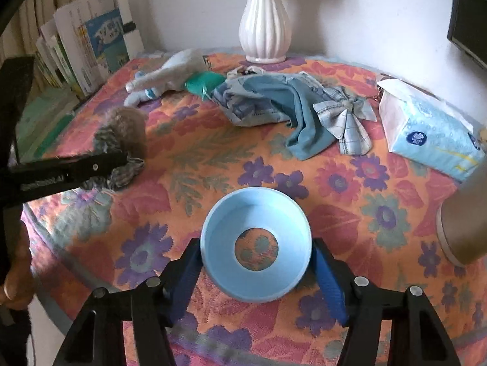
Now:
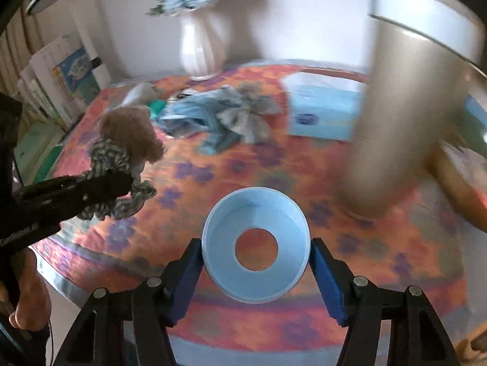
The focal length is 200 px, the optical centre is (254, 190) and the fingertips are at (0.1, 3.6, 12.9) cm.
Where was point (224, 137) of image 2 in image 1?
[317, 137]
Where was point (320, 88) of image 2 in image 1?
[427, 105]
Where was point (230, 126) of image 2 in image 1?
[328, 125]
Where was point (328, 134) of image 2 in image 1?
[429, 161]
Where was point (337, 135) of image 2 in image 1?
[435, 163]
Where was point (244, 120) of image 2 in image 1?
[344, 121]
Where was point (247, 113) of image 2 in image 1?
[347, 112]
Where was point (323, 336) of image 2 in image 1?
out of view
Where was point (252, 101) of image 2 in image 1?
[349, 99]
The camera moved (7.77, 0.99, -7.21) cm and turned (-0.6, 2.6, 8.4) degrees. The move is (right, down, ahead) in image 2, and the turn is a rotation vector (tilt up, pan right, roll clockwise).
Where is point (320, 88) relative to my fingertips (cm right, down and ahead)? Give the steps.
Same point in image 1: (427, 105)
Lens distortion: too large to triangulate
Depth ≈ 20.7 cm
Right of the camera ≈ 7.8 cm
Down from the camera ≈ -12.0 cm
Offset = (right, down, depth) − fingertips = (7.8, -12.0, 20.7) − (0.1, 3.6, 12.9) = (7.7, -15.6, 7.8) cm
Would the fingertips close on that exact spot? no
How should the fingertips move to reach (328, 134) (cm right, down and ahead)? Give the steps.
Same point in image 1: (429, 161)
Lens distortion: too large to triangulate
Depth ≈ 22.6 cm
Right of the camera ≈ 9.0 cm
Down from the camera ≈ -6.8 cm
Offset = (right, down, depth) − fingertips = (9.0, -6.8, 22.6) − (0.1, 3.6, 12.9) = (8.9, -10.4, 9.7) cm
Would the fingertips close on that exact spot? no
